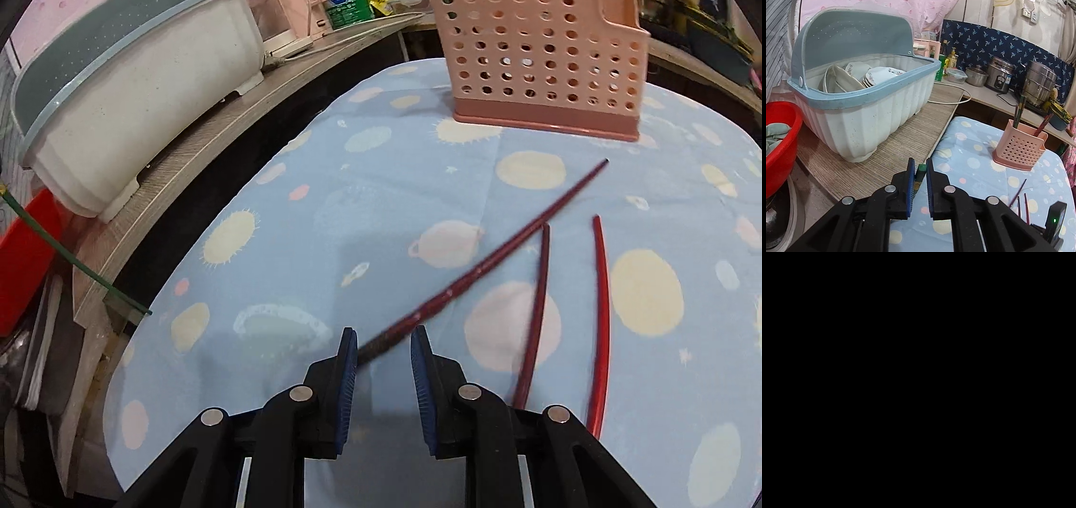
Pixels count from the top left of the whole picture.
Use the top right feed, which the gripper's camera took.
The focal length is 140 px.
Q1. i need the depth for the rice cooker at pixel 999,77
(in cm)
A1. 91.0 cm.

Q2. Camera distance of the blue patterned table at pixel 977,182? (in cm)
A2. 36.2 cm.

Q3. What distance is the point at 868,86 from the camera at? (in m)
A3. 0.391 m.

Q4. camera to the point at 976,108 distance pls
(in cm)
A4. 90.8 cm.

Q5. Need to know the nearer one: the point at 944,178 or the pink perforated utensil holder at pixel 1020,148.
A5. The point at 944,178.

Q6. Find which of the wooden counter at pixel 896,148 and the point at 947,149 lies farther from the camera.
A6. The point at 947,149.

